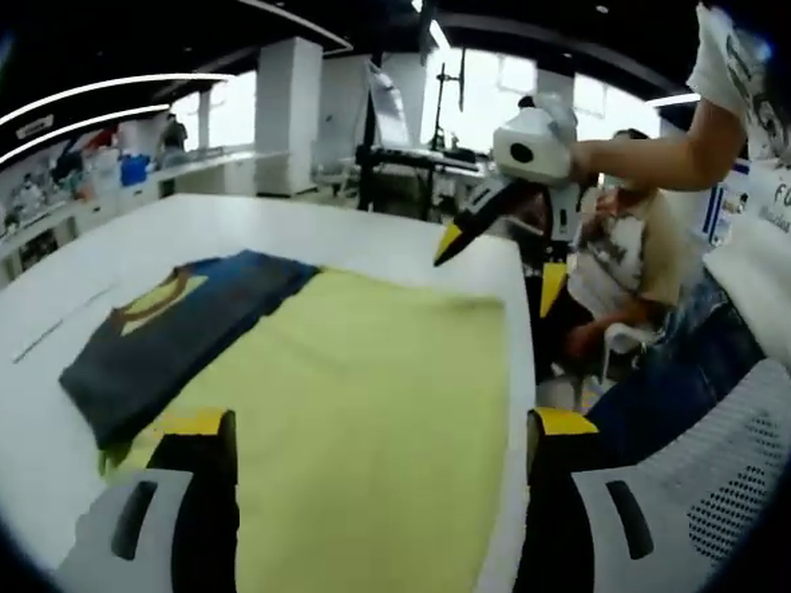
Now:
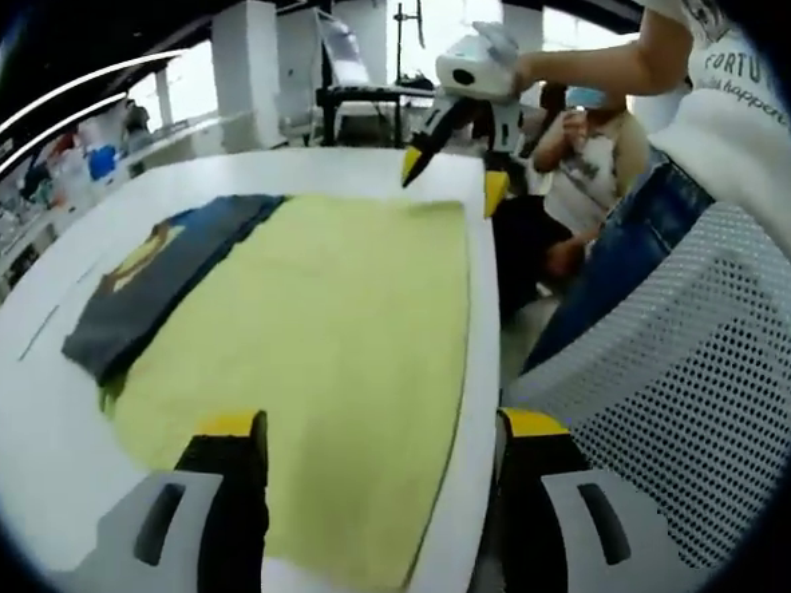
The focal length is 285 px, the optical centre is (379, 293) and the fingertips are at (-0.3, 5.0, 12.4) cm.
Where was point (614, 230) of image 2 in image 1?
[663, 363]
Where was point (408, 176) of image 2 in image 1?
[443, 254]
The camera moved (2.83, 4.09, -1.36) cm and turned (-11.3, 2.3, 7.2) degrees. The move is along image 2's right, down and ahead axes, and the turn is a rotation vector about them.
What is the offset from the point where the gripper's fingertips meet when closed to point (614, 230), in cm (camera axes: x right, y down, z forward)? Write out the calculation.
Match in image 1: (663, 363)
Lens distortion: too large to triangulate
Depth by eye ≈ 13.8 cm
Right of the camera ≈ 15.8 cm
Down from the camera ≈ -4.2 cm
From the fingertips = (right, down, depth) - fingertips = (15.8, -4.2, 13.8) - (-0.3, 5.0, 12.4) = (16.1, -9.2, 1.4) cm
If I closed now, would that point be between the fingertips? no
